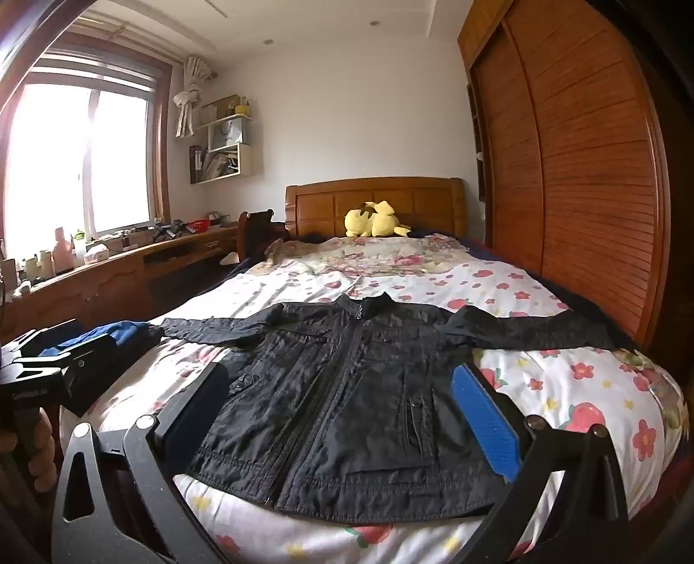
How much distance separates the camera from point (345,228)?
209.1 cm

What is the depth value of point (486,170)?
149.9 cm

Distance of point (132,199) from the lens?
142.7 cm

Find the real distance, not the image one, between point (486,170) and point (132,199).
252.5 cm

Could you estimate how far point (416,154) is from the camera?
197.0 cm

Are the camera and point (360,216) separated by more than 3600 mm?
no

